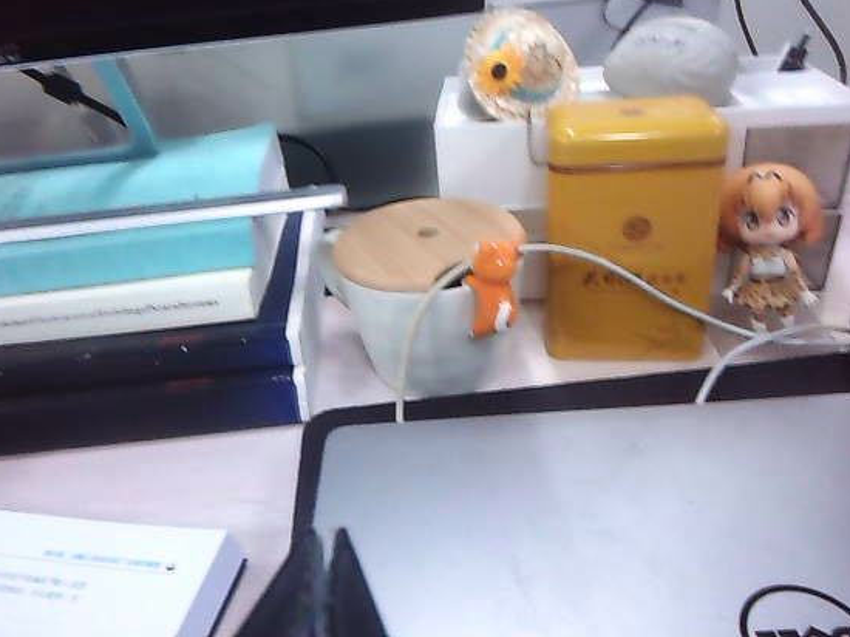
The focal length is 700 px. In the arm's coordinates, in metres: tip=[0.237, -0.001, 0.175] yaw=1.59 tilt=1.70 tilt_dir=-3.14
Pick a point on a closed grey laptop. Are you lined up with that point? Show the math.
Closed grey laptop: pixel (589, 515)
Spot straight below the gripper: below the image
Error right in the image ≈ 0.066 m
Error up in the image ≈ 0.133 m
Image right, in the arm's axes = (cos(yaw), sin(yaw)) = (cos(1.59), sin(1.59)) = (-0.019, 1.000)
Image up, in the arm's axes = (-sin(yaw), cos(yaw)) = (-1.000, -0.019)
Move = error right · image right + error up · image up = 0.066 · (-0.019, 1.000) + 0.133 · (-1.000, -0.019) = (-0.134, 0.063) m
Goal = tip + move = (0.237, -0.001) + (-0.134, 0.063) = (0.103, 0.062) m
Distance to move = √((-0.134)² + 0.063²) = 0.148 m
Lined up (within 0.02 m)? 0.148 ≥ 0.02, so no
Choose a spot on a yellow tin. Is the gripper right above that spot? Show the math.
Yellow tin: pixel (634, 226)
Spot straight below the gripper: below the image
Error right in the image ≈ 0.119 m
Error up in the image ≈ 0.265 m
Image right, in the arm's axes = (cos(yaw), sin(yaw)) = (cos(1.59), sin(1.59)) = (-0.019, 1.000)
Image up, in the arm's axes = (-sin(yaw), cos(yaw)) = (-1.000, -0.019)
Move = error right · image right + error up · image up = 0.119 · (-0.019, 1.000) + 0.265 · (-1.000, -0.019) = (-0.267, 0.114) m
Goal = tip + move = (0.237, -0.001) + (-0.267, 0.114) = (-0.030, 0.113) m
Distance to move = √((-0.267)² + 0.114²) = 0.290 m
Lined up (within 0.02 m)? 0.290 ≥ 0.02, so no
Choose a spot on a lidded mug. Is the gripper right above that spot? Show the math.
Lidded mug: pixel (419, 289)
Spot straight below the gripper: below the image
Error right in the image ≈ 0.007 m
Error up in the image ≈ 0.232 m
Image right, in the arm's axes = (cos(yaw), sin(yaw)) = (cos(1.59), sin(1.59)) = (-0.019, 1.000)
Image up, in the arm's axes = (-sin(yaw), cos(yaw)) = (-1.000, -0.019)
Move = error right · image right + error up · image up = 0.007 · (-0.019, 1.000) + 0.232 · (-1.000, -0.019) = (-0.232, 0.003) m
Goal = tip + move = (0.237, -0.001) + (-0.232, 0.003) = (0.005, 0.002) m
Distance to move = √((-0.232)² + 0.003²) = 0.232 m
Lined up (within 0.02 m)? 0.232 ≥ 0.02, so no
